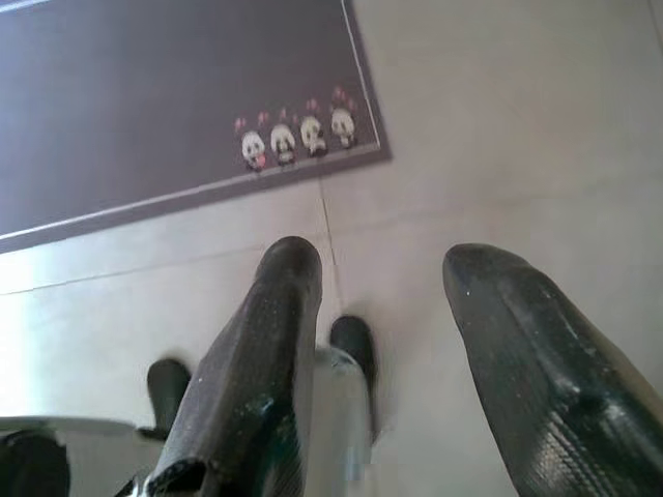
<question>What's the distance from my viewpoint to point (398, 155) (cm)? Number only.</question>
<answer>63.0</answer>
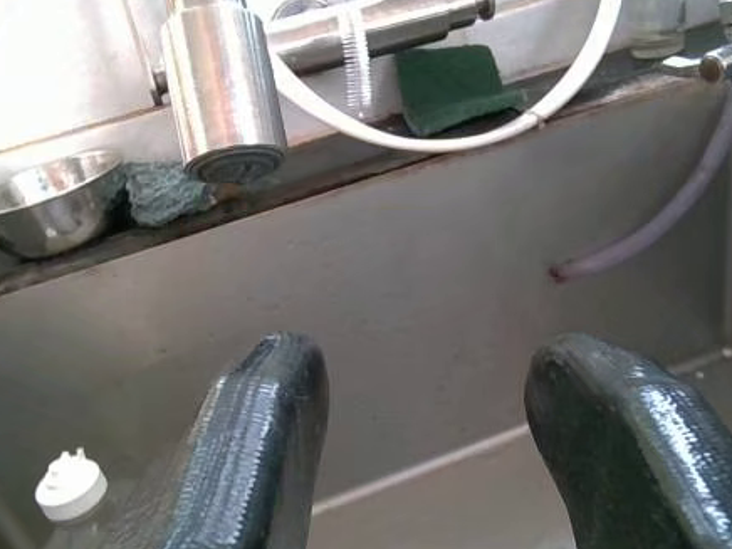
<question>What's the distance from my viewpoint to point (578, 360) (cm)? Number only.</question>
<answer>8.2</answer>
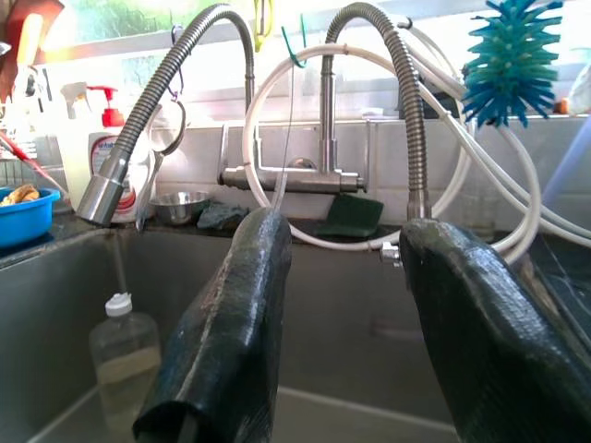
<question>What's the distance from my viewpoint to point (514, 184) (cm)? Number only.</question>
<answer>33.2</answer>
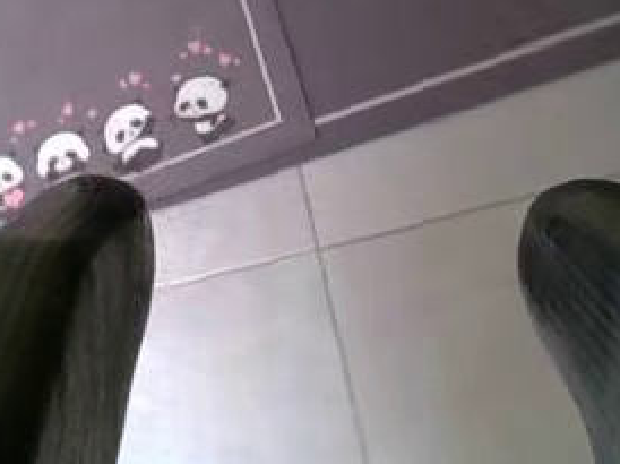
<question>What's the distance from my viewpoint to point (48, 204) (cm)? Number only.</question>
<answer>8.5</answer>
